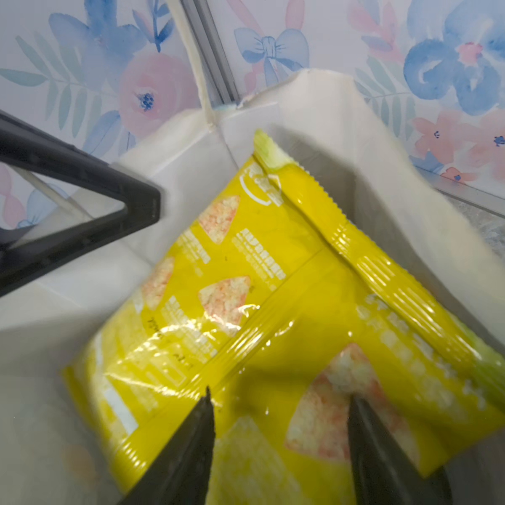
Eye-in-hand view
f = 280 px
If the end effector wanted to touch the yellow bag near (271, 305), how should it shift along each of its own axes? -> 0.3cm left, 2.3cm up and 2.5cm forward
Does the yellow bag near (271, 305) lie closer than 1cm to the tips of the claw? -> no
